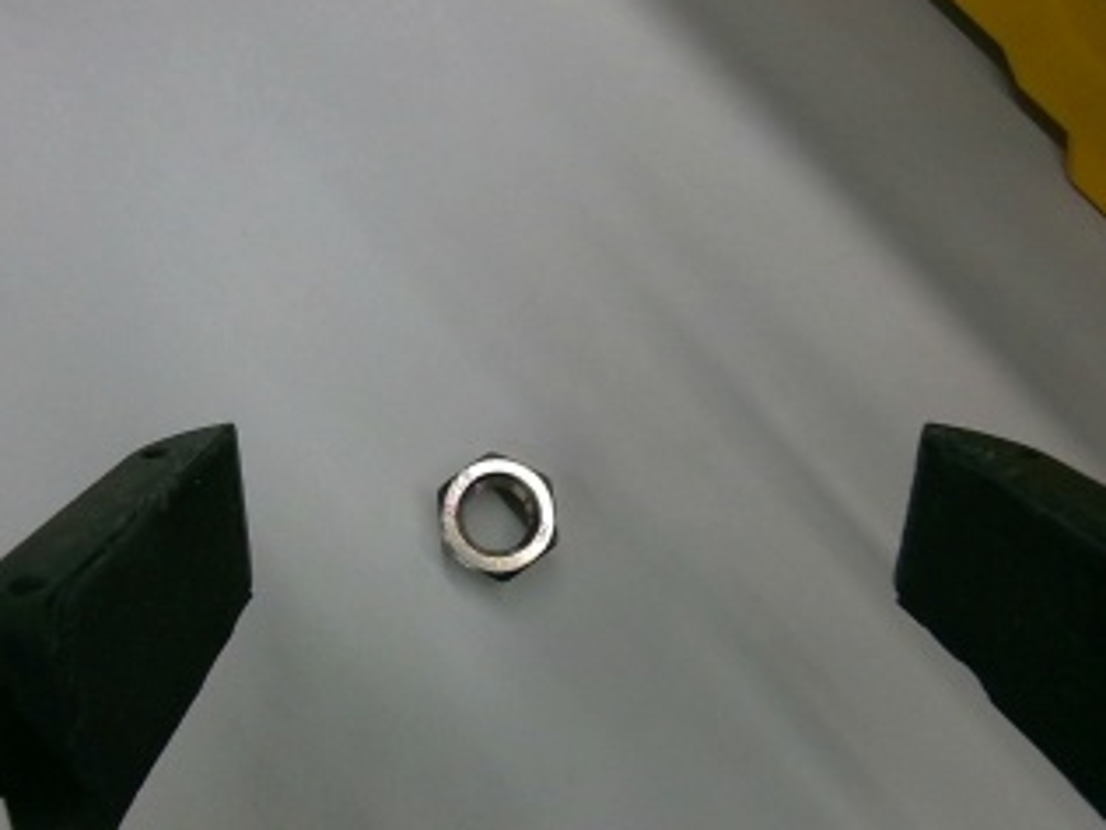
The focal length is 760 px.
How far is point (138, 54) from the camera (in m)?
0.164
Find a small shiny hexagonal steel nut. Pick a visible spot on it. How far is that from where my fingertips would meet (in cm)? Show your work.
Where the fingertips would meet: at (566, 454), depth: about 11.2 cm
Small shiny hexagonal steel nut: at (498, 474), depth: about 14.1 cm
Forward = object depth - fingertip depth = 14.1 - 11.2 = 2.9 cm
Right of the fingertips: about -1.0 cm
Down from the fingertips: about 0.6 cm
Distance = sqrt(forward^2 + right^2 + down^2) = sqrt(2.9^2 + (-1.0)^2 + 0.6^2) = 3.1 cm
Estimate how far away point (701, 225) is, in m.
0.164
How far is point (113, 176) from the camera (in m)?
0.157
